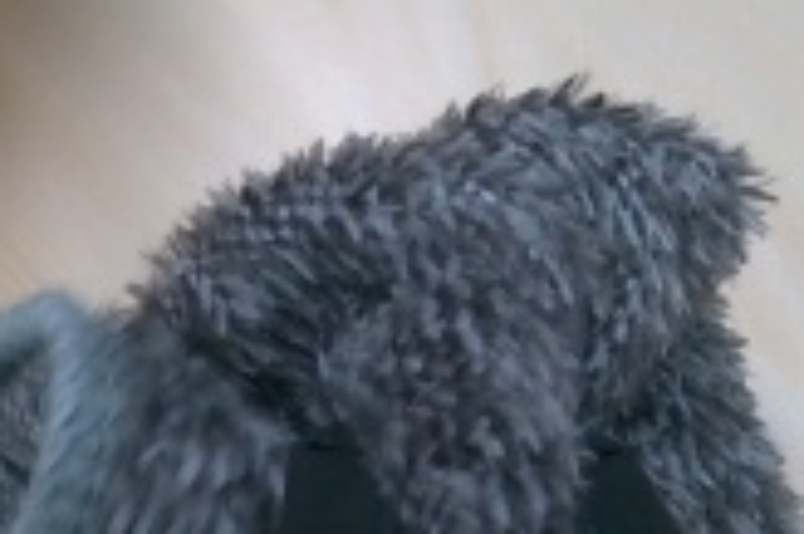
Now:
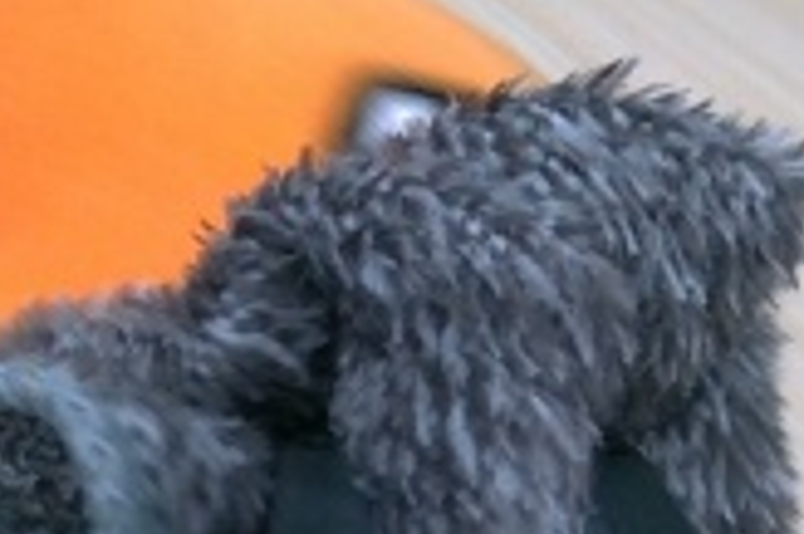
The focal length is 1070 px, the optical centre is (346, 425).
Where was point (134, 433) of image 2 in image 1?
moved
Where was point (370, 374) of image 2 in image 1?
moved
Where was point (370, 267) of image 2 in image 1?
moved
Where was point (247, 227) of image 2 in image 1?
moved
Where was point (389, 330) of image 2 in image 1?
moved
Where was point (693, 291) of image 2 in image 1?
moved
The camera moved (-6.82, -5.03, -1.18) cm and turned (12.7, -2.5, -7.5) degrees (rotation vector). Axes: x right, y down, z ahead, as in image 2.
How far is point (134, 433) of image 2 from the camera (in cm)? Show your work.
Match in image 1: it moved, so can't triangulate
Depth ≈ 8.2 cm
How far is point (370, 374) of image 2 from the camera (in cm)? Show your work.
Match in image 1: it moved, so can't triangulate
Depth ≈ 8.2 cm
